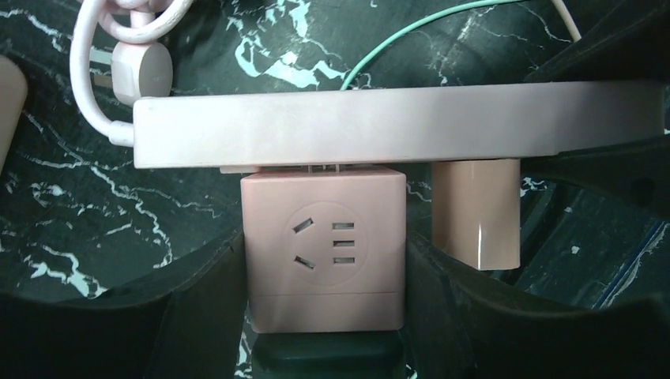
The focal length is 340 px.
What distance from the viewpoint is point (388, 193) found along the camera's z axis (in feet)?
0.390

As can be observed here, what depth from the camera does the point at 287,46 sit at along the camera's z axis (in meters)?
0.201

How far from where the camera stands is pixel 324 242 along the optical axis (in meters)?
0.120

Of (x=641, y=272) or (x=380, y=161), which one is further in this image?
(x=641, y=272)

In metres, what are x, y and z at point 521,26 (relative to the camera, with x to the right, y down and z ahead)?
(0.115, -0.100, 0.203)

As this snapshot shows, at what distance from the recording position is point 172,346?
0.238 feet

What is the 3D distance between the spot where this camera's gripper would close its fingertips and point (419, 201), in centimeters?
9.7

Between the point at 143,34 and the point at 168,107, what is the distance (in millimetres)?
90

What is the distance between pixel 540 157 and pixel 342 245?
8.1 cm

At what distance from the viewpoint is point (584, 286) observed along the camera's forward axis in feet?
0.789

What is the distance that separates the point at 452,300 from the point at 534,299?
1.7 cm

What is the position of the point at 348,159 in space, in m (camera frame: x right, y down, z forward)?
(0.007, -0.012, 0.120)

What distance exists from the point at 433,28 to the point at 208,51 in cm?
13.4

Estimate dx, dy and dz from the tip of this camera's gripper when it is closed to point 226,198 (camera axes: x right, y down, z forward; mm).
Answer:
(-63, -14, 70)

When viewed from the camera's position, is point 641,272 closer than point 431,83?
No

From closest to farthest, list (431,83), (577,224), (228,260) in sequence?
(228,260) < (431,83) < (577,224)

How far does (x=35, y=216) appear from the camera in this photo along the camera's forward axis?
21.8 cm

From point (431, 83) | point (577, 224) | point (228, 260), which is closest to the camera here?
point (228, 260)

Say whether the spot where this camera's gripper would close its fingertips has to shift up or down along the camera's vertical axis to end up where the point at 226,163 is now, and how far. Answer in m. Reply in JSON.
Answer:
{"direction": "up", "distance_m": 0.028}

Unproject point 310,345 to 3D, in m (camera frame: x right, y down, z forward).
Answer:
(-0.006, 0.055, 0.122)

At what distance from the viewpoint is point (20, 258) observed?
22.3 centimetres

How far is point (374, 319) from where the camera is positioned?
12.5 centimetres

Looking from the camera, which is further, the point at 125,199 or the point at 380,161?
the point at 125,199

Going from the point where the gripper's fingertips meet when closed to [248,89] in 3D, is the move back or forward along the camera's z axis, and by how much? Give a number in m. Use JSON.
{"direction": "forward", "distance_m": 0.056}

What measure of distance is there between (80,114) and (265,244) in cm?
16.8

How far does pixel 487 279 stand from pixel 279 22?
17.8 centimetres

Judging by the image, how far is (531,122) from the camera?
12.1cm
